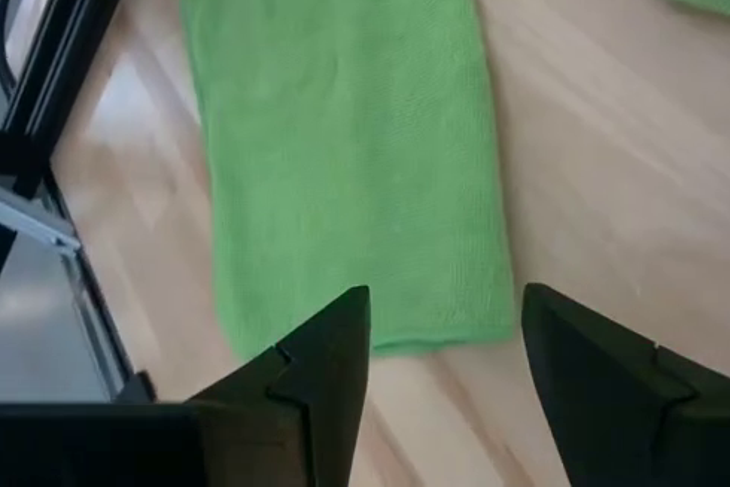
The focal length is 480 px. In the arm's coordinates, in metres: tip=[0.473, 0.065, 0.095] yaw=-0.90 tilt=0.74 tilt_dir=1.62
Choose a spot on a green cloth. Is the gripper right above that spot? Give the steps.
Green cloth: at (334, 42)
Going straight down, the gripper lands at: (576, 278)
Gap right in the image ≈ -0.127 m
Gap up in the image ≈ 0.124 m
Image right, in the arm's axes = (cos(yaw), sin(yaw)) = (cos(-0.90), sin(-0.90)) = (0.622, -0.783)
Image up, in the arm's axes = (-sin(yaw), cos(yaw)) = (0.783, 0.622)
Move = gap right × image right + gap up × image up = -0.127 × (0.622, -0.783) + 0.124 × (0.783, 0.622) = (0.018, 0.177) m
Goal = tip + move = (0.473, 0.065) + (0.018, 0.177) = (0.491, 0.242) m
Length of the move = √(0.018² + 0.177²) = 0.178 m
Lined up (within 0.02 m)? 0.178 ≥ 0.02, so no
